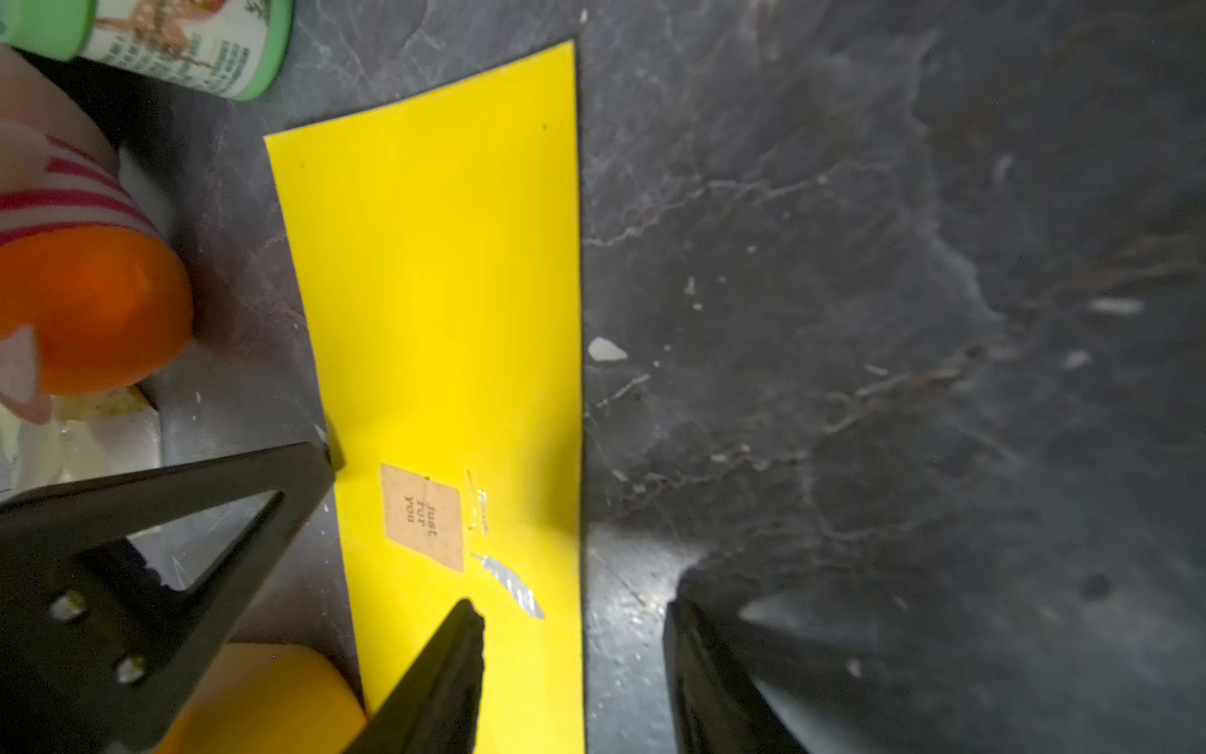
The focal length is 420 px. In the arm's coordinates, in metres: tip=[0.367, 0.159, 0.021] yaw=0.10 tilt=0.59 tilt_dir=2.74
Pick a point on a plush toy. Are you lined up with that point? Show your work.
Plush toy: at (94, 284)
Where the gripper would land: (609, 589)
Offset right in the picture ≈ -0.183 m
Offset up in the picture ≈ 0.069 m
Picture right, in the arm's axes = (cos(yaw), sin(yaw)) = (cos(0.10), sin(0.10)) = (0.995, 0.100)
Picture up, in the arm's axes = (-sin(yaw), cos(yaw)) = (-0.100, 0.995)
Move = offset right × picture right + offset up × picture up = -0.183 × (0.995, 0.100) + 0.069 × (-0.100, 0.995) = (-0.189, 0.050) m
Goal = tip + move = (0.367, 0.159) + (-0.189, 0.050) = (0.178, 0.209) m
Distance to move = √((-0.189)² + 0.050²) = 0.196 m
Lined up (within 0.02 m)? 0.196 ≥ 0.02, so no
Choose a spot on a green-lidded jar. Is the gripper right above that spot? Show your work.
Green-lidded jar: at (211, 45)
Where the gripper would land: (609, 589)
Offset right in the picture ≈ -0.114 m
Offset up in the picture ≈ 0.129 m
Picture right, in the arm's axes = (cos(yaw), sin(yaw)) = (cos(0.10), sin(0.10)) = (0.995, 0.100)
Picture up, in the arm's axes = (-sin(yaw), cos(yaw)) = (-0.100, 0.995)
Move = offset right × picture right + offset up × picture up = -0.114 × (0.995, 0.100) + 0.129 × (-0.100, 0.995) = (-0.126, 0.117) m
Goal = tip + move = (0.367, 0.159) + (-0.126, 0.117) = (0.241, 0.276) m
Distance to move = √((-0.126)² + 0.117²) = 0.172 m
Lined up (within 0.02 m)? 0.172 ≥ 0.02, so no
